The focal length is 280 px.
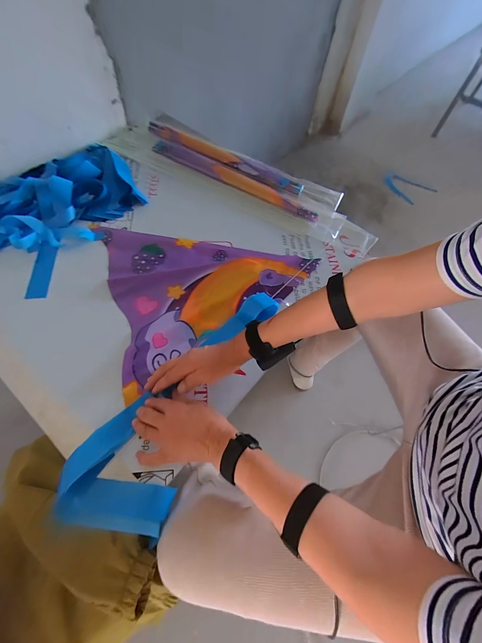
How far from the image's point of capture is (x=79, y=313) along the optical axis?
1.775ft

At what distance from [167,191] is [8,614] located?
0.96 m

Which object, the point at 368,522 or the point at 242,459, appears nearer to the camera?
the point at 368,522

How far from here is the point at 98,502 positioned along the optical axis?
0.40 m

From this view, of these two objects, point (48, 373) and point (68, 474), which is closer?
point (68, 474)

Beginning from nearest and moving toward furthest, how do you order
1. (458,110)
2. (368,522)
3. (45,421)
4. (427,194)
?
(368,522)
(45,421)
(427,194)
(458,110)

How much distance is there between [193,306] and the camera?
1.811ft

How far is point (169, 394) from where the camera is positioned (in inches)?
18.05

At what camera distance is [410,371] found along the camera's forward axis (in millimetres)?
483

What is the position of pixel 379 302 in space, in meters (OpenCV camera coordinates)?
(0.165, -0.023, 0.331)

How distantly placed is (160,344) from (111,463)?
200 millimetres

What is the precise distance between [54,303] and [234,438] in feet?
1.45

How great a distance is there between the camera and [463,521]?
0.23m

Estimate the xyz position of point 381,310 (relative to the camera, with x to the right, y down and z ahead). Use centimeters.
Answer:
(17.1, -1.4, 34.0)

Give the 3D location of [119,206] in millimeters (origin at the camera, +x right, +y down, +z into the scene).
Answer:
(-300, -284, 685)

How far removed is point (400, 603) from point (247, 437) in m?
0.22

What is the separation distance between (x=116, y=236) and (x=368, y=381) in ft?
2.88

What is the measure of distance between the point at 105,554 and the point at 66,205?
679 millimetres

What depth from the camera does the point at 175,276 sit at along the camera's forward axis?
582mm

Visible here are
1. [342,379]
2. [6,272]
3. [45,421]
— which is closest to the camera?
[45,421]

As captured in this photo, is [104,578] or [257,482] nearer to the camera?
[257,482]

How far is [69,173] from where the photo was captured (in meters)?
0.69

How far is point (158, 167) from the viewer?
0.76 metres
